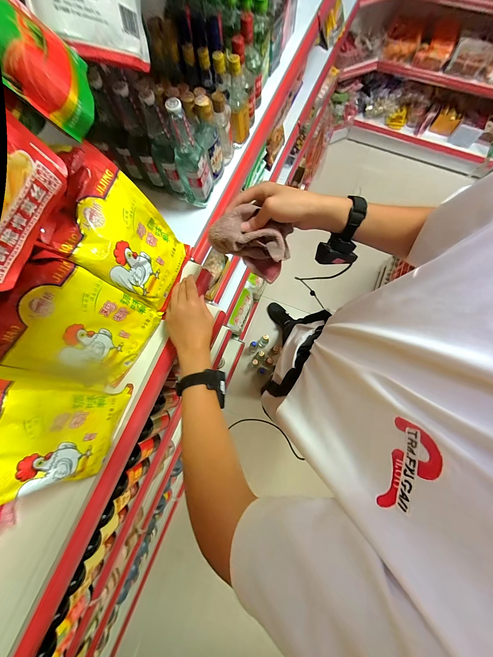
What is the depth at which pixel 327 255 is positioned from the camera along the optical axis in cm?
38.1

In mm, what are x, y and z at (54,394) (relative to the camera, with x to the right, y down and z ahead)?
(-273, 94, 326)

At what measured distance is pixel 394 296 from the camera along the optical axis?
0.310m

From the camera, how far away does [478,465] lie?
0.147 metres

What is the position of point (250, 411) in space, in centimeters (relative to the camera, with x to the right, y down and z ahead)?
(2.9, 56.3, 155.3)

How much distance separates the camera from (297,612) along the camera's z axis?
16.0 centimetres

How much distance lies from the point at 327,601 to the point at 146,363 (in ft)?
1.370

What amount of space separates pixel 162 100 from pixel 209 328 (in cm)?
46.2

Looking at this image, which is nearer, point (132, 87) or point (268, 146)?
point (132, 87)

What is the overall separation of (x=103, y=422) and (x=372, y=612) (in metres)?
0.402

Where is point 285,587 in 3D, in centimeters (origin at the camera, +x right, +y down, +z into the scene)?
(2.9, 19.3, 17.1)

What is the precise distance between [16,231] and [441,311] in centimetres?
38.3

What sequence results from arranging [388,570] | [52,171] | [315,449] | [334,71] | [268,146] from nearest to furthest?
[388,570], [52,171], [315,449], [268,146], [334,71]

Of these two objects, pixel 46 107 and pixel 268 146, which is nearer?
pixel 46 107

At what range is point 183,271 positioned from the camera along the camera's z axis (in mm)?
499

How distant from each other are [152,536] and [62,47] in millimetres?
1666

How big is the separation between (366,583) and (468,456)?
108mm

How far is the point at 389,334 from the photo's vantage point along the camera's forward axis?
26.7cm

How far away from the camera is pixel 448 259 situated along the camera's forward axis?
0.255 metres

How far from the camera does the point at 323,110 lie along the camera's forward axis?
1902mm

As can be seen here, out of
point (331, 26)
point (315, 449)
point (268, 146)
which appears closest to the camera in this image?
point (315, 449)

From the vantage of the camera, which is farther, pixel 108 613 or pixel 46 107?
pixel 108 613

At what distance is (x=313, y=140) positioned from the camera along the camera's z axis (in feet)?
6.020
